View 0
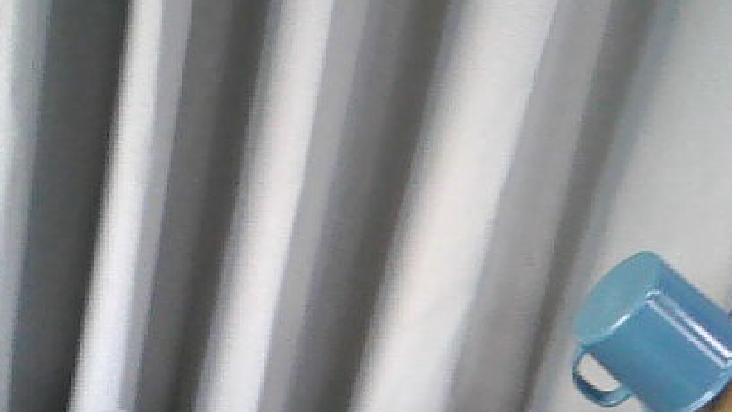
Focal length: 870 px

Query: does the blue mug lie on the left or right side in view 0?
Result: right
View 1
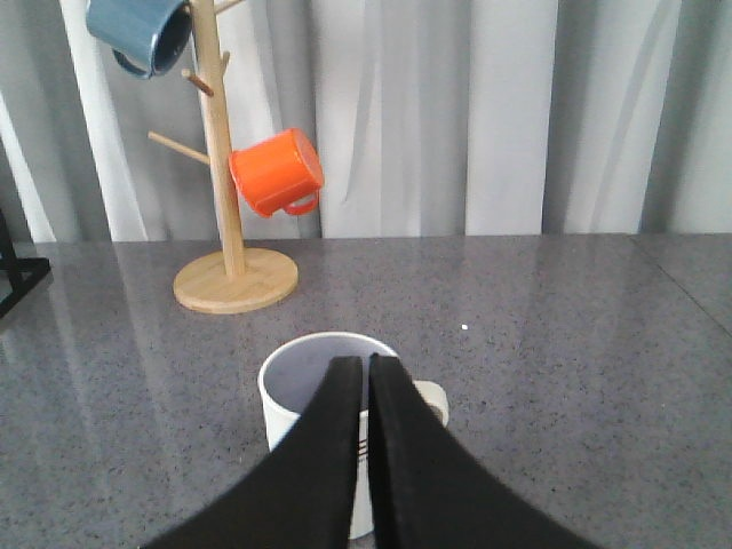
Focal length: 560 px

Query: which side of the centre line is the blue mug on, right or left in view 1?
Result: left
